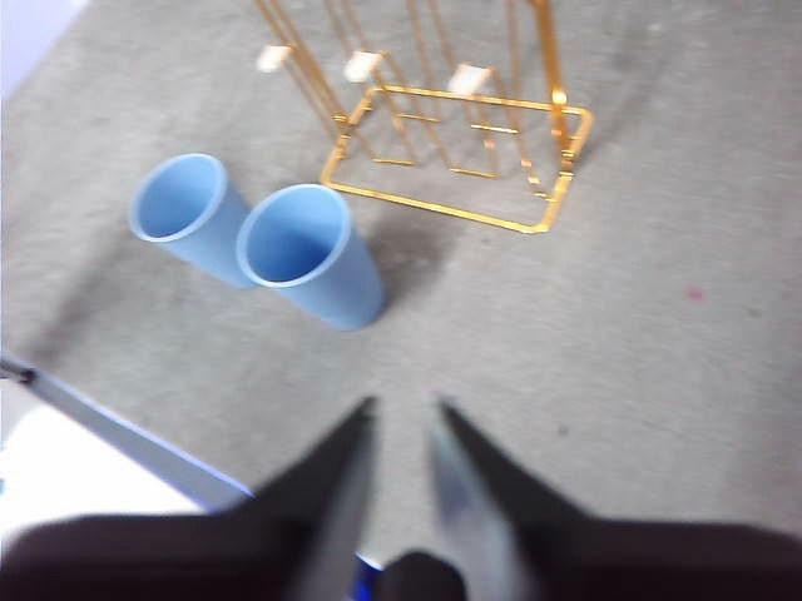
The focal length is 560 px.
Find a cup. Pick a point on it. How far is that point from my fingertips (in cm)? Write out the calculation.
Where the fingertips would meet: at (415, 434), depth: about 12.3 cm
Cup: at (302, 249), depth: about 44.5 cm
Ahead = object depth - fingertip depth = 44.5 - 12.3 = 32.2 cm
Right of the fingertips: about -8.6 cm
Down from the fingertips: about -6.8 cm
Straight-line distance = sqrt(ahead^2 + right^2 + down^2) = sqrt(32.2^2 + (-8.6)^2 + (-6.8)^2) = 34.0 cm
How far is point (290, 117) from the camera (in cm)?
60.5
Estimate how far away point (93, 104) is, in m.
0.73
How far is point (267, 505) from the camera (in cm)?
8.1
